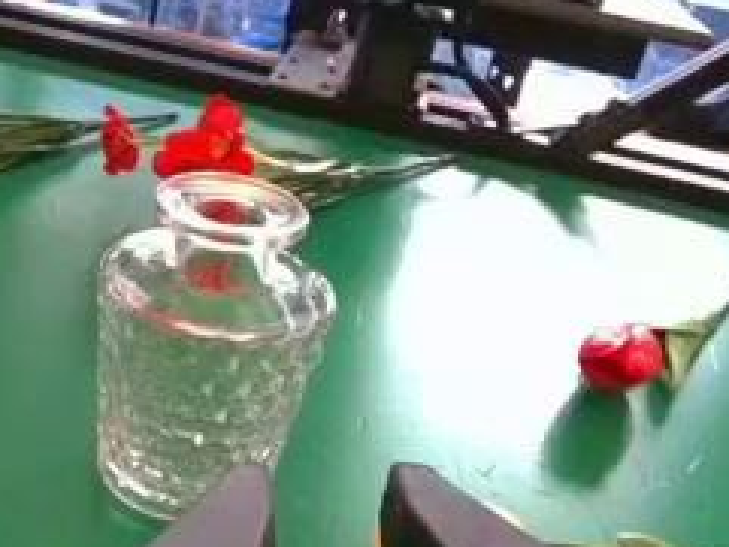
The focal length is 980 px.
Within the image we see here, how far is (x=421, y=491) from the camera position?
0.318 ft

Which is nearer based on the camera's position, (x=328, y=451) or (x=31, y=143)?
(x=328, y=451)

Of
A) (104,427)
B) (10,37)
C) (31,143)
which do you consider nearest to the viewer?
(104,427)

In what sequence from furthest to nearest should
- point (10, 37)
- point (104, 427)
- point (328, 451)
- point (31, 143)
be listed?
point (10, 37) → point (31, 143) → point (328, 451) → point (104, 427)

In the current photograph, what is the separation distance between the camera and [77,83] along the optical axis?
0.72m

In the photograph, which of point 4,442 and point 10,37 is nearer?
point 4,442

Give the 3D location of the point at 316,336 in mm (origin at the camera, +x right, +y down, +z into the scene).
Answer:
(-16, 19, 296)

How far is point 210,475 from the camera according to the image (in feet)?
1.00

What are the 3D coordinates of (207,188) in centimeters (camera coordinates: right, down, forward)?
(-4.7, -2.5, 28.8)

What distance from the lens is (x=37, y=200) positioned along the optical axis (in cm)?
51.5

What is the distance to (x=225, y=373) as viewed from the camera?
0.28 metres

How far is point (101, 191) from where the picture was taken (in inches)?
21.53

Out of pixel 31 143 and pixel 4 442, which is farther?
pixel 31 143

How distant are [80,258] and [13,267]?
0.112 feet

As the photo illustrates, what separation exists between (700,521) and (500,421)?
85 mm

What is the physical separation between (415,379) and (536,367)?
0.07m

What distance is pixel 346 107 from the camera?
0.75 metres

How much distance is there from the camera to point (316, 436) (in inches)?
14.91

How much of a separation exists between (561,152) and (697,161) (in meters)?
0.12

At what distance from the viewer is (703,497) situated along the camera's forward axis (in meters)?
0.41

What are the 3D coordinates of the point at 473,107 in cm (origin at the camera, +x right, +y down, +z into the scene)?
(8.2, -13.0, 80.5)

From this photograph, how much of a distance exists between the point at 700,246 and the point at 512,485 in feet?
1.18

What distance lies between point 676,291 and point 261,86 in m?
0.35
